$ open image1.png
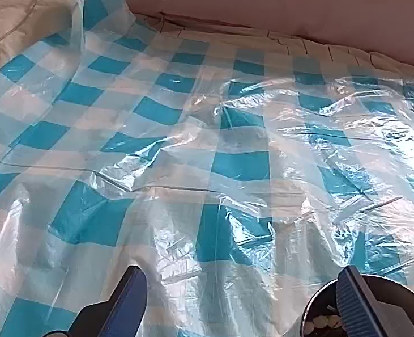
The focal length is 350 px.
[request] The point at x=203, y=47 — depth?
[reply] That's 26.7 inches.
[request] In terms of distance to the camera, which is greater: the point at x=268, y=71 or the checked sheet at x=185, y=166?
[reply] The point at x=268, y=71.
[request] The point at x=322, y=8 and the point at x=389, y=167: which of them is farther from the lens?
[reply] The point at x=322, y=8 is more distant.
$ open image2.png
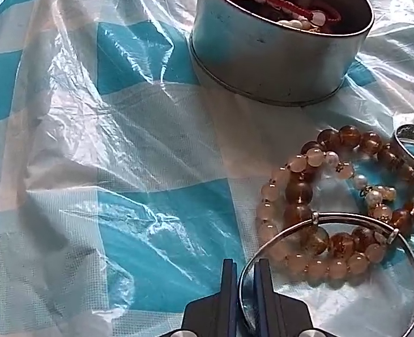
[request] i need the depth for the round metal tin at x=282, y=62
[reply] Its depth is about 6.3 inches.
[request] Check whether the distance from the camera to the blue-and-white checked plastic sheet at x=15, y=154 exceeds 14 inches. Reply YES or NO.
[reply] NO
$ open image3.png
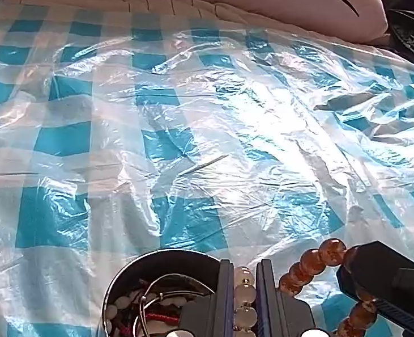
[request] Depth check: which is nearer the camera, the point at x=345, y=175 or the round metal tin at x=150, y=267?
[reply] The round metal tin at x=150, y=267.
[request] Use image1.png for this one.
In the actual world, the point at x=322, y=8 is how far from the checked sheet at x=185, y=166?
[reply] That's roughly 22.9 inches.
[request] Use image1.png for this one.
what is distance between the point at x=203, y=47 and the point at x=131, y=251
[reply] It comes to 21.4 inches.
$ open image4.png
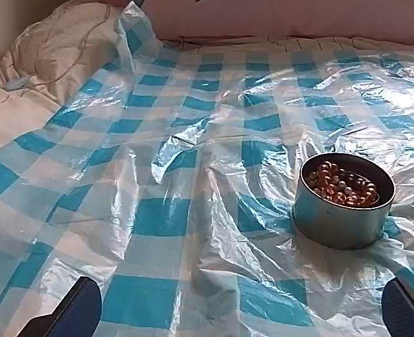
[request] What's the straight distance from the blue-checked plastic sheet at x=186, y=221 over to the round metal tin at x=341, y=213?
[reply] Approximately 5.9 inches.
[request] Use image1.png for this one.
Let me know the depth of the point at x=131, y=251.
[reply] 8.9 inches from the camera.
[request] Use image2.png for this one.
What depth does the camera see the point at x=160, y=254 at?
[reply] Its depth is about 4.7 inches.
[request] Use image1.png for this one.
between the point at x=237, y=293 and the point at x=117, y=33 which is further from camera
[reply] The point at x=117, y=33 lies farther out.
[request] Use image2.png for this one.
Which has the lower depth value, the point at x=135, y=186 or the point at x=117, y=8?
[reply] I'd say the point at x=135, y=186.
